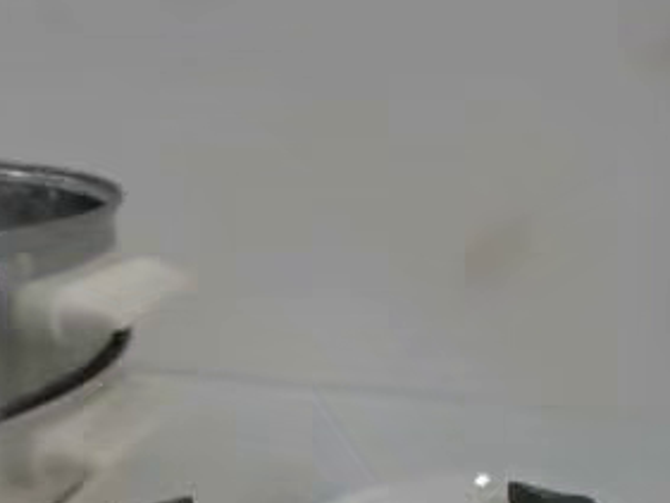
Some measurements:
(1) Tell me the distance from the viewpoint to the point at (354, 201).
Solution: Roughly 0.660m.
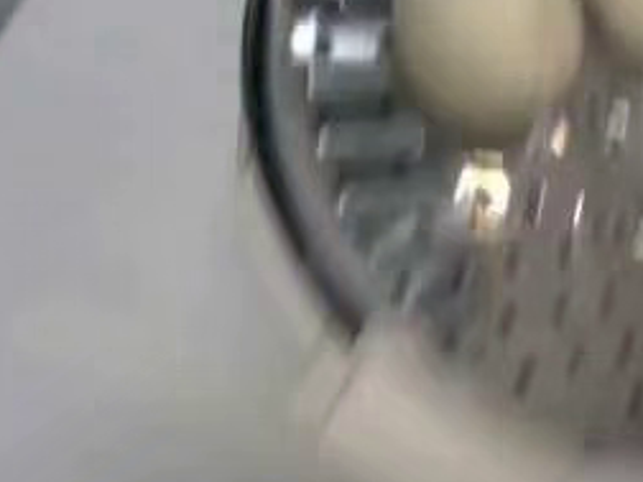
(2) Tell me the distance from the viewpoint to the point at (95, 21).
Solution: Roughly 0.475m.
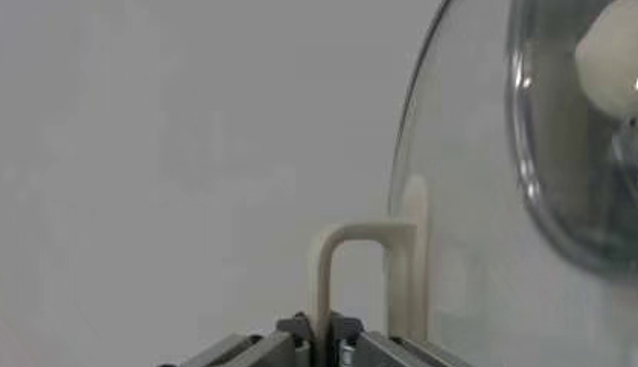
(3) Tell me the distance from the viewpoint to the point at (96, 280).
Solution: Roughly 0.590m.
